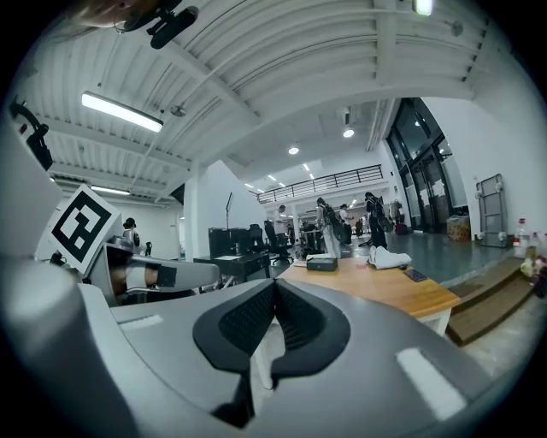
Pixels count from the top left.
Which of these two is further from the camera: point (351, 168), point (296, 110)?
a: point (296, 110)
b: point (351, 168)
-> b: point (351, 168)
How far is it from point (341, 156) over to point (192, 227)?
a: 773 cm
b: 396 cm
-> a: 773 cm
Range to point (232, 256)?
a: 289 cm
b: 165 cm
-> b: 165 cm
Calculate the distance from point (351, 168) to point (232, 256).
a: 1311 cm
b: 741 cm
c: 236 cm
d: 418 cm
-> b: 741 cm
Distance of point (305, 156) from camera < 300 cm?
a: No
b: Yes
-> a: No
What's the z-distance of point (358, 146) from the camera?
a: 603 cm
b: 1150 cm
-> a: 603 cm
